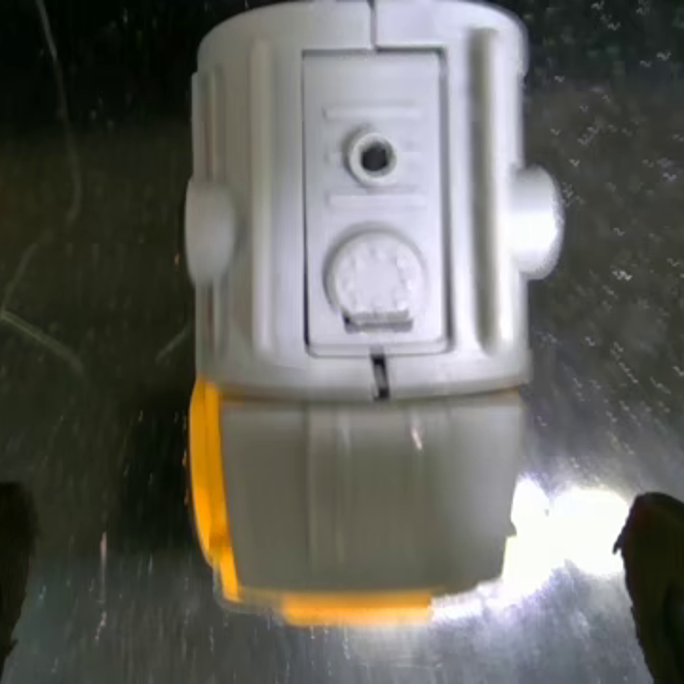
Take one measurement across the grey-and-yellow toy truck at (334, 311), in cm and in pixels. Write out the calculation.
Actual span ≈ 4.2 cm
Opposite edges: (196, 311), (527, 311)
Span in pixels = 527 - 196 = 331 px
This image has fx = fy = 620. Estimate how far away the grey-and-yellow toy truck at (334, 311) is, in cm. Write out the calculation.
Depth = focal length * actual span / span in pixels = 620 * 4.2 / 331 = 7.9 cm
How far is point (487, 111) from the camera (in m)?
0.073
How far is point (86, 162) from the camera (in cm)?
14.1
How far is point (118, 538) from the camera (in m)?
0.144
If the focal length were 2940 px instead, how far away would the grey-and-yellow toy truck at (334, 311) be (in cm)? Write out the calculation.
Depth = focal length * actual span / span in pixels = 2940 * 4.2 / 331 = 37.3 cm
